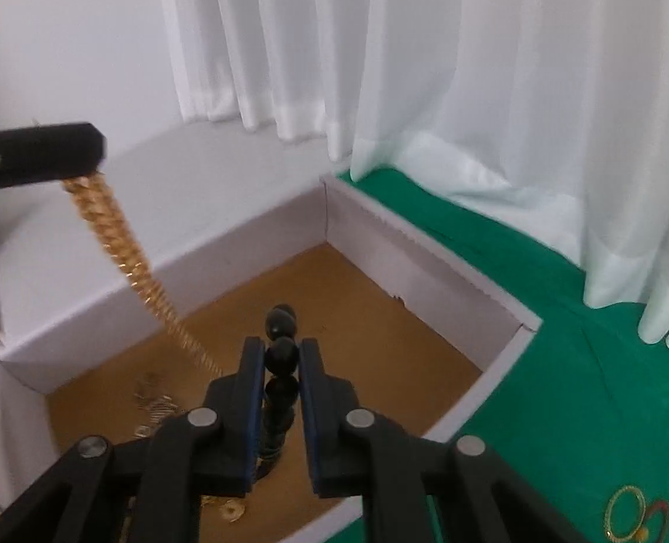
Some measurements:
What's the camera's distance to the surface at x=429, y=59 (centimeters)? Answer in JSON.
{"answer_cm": 45.4}

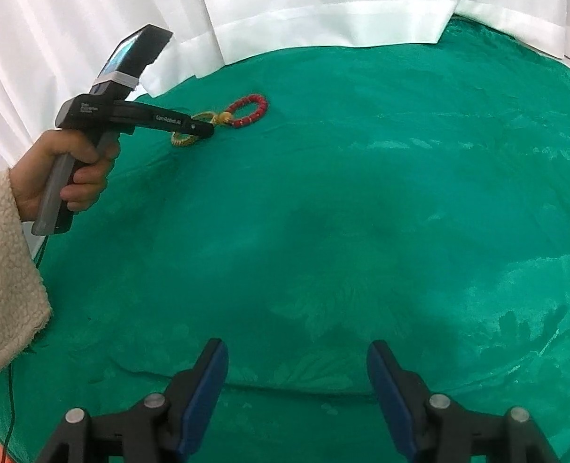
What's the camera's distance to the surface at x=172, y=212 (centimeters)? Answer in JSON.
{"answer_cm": 25.0}

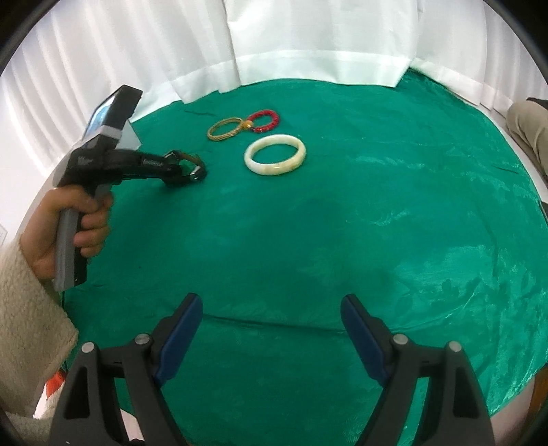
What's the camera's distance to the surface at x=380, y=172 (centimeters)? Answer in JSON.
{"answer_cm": 21.0}

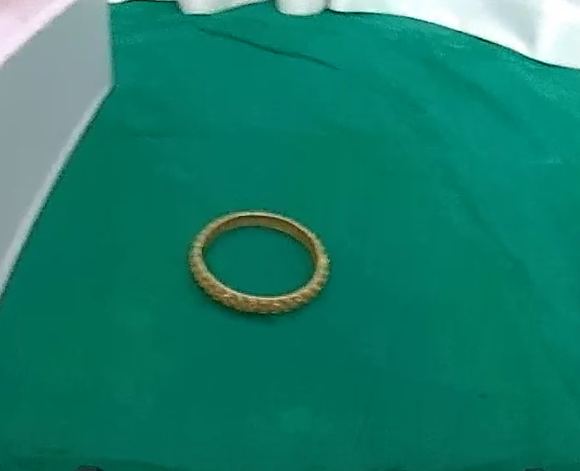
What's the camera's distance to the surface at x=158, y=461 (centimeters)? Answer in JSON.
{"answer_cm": 17.4}

